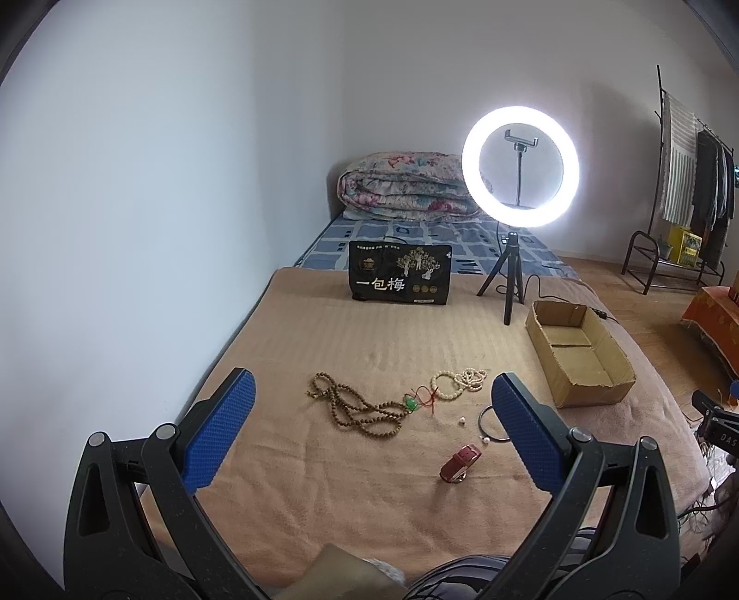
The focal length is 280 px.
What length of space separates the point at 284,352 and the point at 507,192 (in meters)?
1.76

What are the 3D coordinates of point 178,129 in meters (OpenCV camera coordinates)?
(-0.315, -0.265, 0.330)

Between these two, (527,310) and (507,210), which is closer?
(507,210)

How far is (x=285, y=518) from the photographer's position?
25.1 cm

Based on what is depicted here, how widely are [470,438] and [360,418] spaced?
0.17 metres

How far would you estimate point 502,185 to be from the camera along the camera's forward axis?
1655 millimetres

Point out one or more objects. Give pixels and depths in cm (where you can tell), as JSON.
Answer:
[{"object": "cream bead bracelet", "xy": [455, 383]}, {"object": "black printed bag", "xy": [400, 279], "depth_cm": 65.5}, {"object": "tripod", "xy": [520, 166], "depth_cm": 49.0}, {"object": "dark bangle", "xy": [490, 418]}, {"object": "empty cardboard box", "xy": [580, 351], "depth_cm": 47.7}, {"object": "brown bead necklace", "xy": [356, 409]}]

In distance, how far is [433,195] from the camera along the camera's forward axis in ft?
4.21

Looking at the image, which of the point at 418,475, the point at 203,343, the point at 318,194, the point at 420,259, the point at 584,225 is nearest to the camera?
the point at 418,475

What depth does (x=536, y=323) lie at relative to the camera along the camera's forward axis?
0.49m

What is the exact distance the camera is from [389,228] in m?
1.23

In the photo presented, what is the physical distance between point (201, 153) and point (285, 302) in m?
0.40

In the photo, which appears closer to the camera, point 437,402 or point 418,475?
point 418,475

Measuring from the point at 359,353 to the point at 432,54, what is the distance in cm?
176.3

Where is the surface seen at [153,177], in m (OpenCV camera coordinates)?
(-0.322, -0.168, 0.304)

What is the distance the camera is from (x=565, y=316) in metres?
0.55

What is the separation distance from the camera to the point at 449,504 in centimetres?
26.7

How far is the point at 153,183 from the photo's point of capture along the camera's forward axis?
30.7 cm
